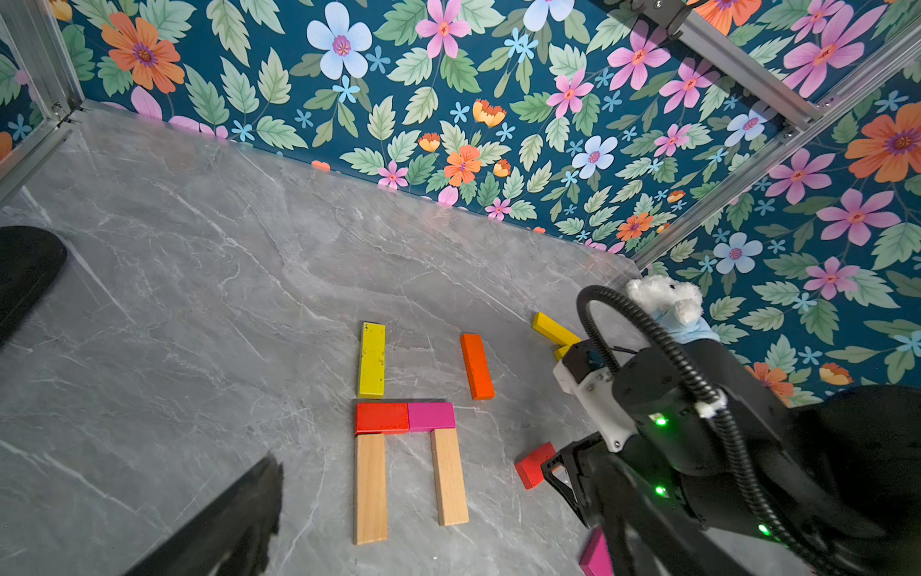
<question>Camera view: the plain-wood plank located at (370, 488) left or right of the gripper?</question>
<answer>left</answer>
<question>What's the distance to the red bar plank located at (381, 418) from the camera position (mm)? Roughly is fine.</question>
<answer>approximately 361 mm</answer>
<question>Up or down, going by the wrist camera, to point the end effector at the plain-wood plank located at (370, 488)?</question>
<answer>down</answer>
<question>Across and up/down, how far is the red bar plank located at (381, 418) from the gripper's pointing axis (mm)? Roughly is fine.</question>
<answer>left: 71 mm; down: 195 mm</answer>
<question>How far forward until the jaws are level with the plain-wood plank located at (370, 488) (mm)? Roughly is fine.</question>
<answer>approximately 140 mm</answer>
